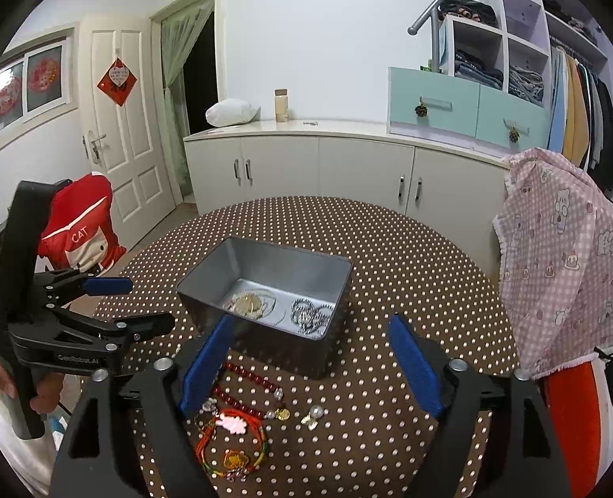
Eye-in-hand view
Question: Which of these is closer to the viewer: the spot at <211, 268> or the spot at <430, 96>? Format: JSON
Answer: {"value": "spot at <211, 268>"}

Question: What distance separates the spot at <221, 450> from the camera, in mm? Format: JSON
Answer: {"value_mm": 135}

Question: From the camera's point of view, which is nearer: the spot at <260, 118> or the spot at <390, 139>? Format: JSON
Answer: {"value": "spot at <390, 139>"}

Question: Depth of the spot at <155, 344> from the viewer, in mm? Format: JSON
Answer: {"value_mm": 215}

